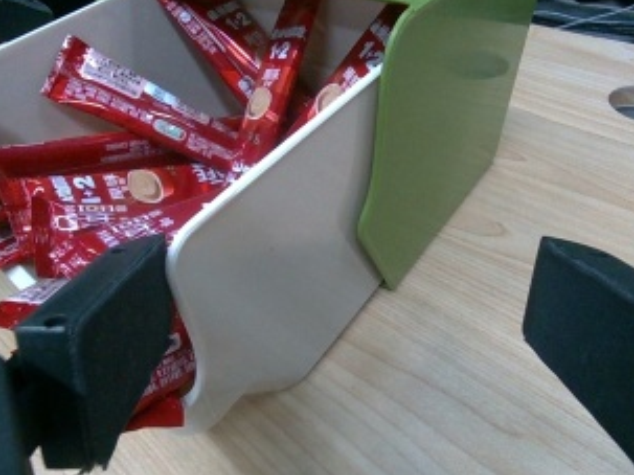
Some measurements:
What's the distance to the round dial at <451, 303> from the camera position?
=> I can't answer that: there isn't a round dial in the photo.
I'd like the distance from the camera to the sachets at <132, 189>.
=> Close to 17.9 cm.
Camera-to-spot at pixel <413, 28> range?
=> The camera is 12.2 cm from the spot at pixel <413, 28>.
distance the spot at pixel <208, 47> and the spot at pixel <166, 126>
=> I'd say 4.4 cm.
